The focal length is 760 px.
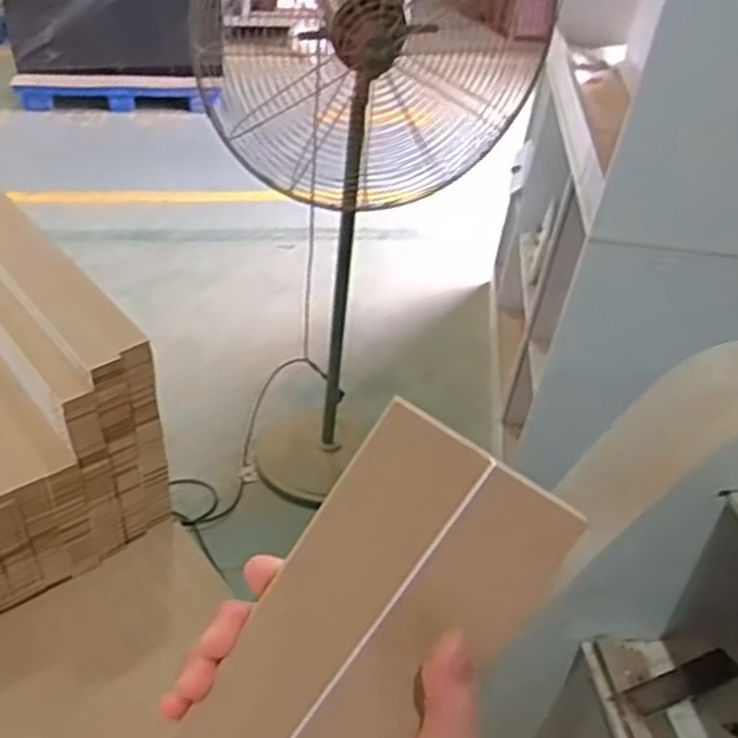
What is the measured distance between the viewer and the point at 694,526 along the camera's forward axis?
106.9cm

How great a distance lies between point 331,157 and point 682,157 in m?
0.694

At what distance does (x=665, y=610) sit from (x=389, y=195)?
38.95 inches

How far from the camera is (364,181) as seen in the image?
67.02 inches

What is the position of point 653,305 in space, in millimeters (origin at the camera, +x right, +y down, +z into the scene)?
(588, -122, 1706)

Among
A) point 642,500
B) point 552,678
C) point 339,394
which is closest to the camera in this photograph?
point 642,500

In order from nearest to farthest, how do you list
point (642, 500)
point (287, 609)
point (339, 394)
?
point (287, 609) → point (642, 500) → point (339, 394)

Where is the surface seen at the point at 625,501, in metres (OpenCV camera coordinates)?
(0.360, 0.194, 1.110)

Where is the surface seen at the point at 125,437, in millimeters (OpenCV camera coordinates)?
(-290, 82, 871)

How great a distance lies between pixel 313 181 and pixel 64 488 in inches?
43.76

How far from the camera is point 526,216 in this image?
2.515m

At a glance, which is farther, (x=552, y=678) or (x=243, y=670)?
(x=552, y=678)

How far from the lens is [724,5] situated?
4.523 feet

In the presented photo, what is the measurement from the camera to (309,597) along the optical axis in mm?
273

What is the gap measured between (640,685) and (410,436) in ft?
3.229

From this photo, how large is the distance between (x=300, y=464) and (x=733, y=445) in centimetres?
125.6

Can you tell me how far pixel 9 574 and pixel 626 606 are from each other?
88.0 centimetres

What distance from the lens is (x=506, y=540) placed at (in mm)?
262

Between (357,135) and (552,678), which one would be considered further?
(357,135)

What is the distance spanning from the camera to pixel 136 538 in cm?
96.9

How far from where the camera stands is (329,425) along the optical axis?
6.896 feet

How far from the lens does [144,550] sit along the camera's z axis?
0.964m

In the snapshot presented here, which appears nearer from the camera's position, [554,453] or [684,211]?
[684,211]
